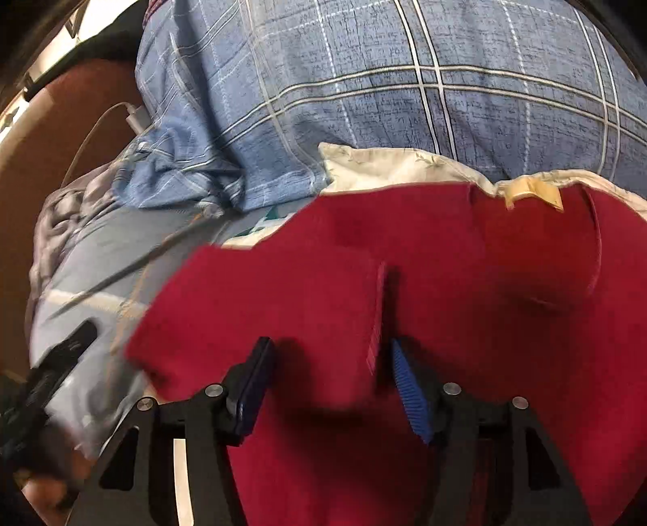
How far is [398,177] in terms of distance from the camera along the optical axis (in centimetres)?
18.8

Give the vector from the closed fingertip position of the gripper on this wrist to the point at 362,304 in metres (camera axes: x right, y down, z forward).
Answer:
(0.017, -0.021, -0.004)

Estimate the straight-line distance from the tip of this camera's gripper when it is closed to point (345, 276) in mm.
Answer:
37

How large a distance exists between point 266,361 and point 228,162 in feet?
0.859

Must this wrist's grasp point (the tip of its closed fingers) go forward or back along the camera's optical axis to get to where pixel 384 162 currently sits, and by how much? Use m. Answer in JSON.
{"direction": "forward", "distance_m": 0.062}

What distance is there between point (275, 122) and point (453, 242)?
206 millimetres

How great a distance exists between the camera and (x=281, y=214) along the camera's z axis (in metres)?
0.267

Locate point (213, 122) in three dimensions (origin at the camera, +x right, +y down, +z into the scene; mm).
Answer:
(-142, -192, 251)

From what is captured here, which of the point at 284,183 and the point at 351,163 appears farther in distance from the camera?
the point at 284,183

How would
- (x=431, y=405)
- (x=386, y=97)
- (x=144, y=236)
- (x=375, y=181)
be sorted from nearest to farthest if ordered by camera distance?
(x=431, y=405), (x=386, y=97), (x=375, y=181), (x=144, y=236)

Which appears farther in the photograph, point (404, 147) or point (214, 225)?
point (214, 225)

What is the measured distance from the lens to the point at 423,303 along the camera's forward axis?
0.390 feet

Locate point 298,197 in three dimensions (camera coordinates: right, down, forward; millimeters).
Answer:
(-31, -85, 269)

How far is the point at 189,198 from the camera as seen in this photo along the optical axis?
0.269 meters

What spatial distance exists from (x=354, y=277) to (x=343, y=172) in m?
0.130

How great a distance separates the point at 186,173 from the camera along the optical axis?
0.265 m

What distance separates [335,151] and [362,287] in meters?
0.143

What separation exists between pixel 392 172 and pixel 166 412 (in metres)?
0.213

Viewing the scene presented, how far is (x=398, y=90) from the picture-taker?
0.482 ft

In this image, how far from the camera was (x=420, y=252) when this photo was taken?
13.9 cm

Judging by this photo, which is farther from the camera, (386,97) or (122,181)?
(122,181)

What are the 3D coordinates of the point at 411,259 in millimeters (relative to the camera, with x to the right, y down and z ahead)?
(50, -8, 139)

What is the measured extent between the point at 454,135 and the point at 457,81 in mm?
45

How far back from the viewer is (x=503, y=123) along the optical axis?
0.397 feet

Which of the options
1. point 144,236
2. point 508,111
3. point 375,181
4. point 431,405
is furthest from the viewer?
point 144,236

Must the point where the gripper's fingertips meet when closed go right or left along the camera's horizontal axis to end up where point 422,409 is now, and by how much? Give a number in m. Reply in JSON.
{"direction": "right", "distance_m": 0.030}

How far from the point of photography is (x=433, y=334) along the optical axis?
0.107 meters
